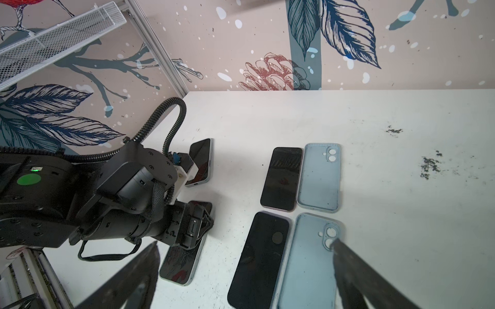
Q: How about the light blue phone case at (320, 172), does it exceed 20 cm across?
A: no
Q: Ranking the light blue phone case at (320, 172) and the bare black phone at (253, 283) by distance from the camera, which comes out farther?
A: the light blue phone case
